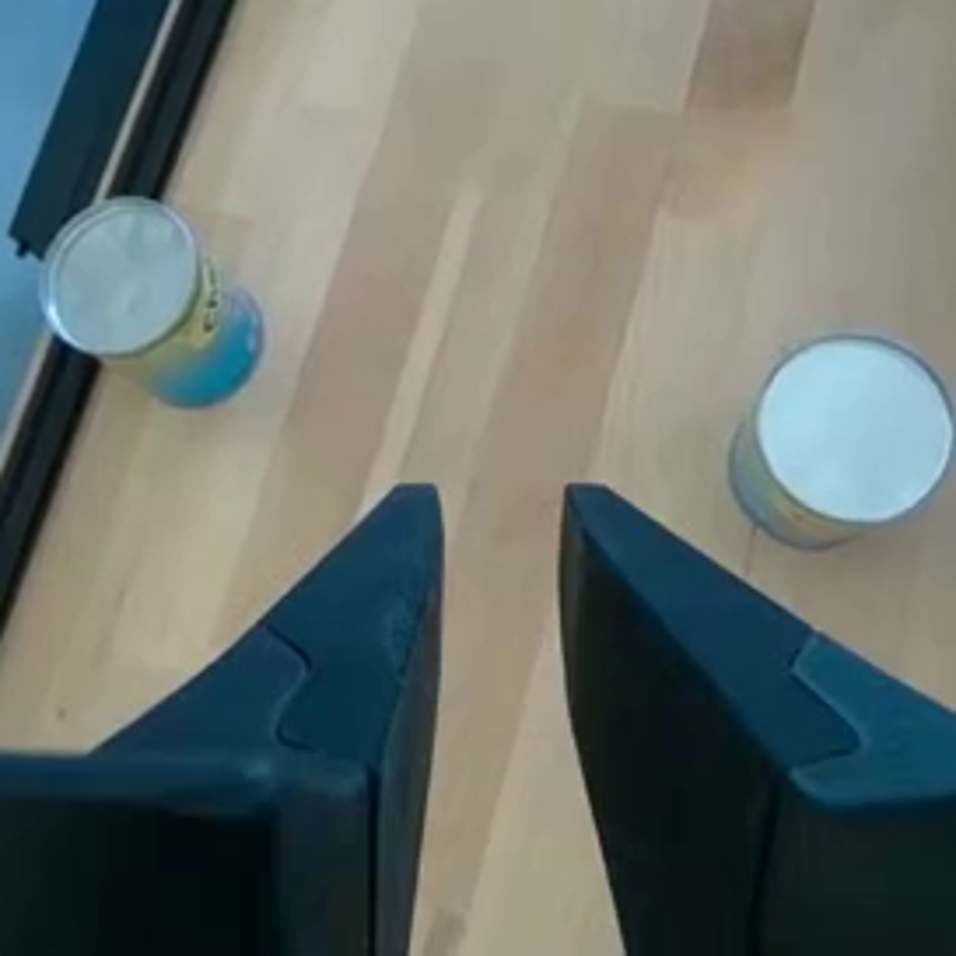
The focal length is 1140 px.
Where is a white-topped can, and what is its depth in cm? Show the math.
Location: (845, 442)
Edge pixels: (770, 374), (909, 513)
Apparent span = √((909 − 770)² + (513 − 374)²) = 197 px
Physical span ≈ 6.6 cm
Distance = focal length × physical span / apparent span = 1140 × 6.6 / 197 = 38.2 cm
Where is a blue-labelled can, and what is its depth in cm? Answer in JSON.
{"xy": [145, 306], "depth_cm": 45.6}
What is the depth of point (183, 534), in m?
0.53
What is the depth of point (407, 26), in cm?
58.2
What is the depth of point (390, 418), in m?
0.53
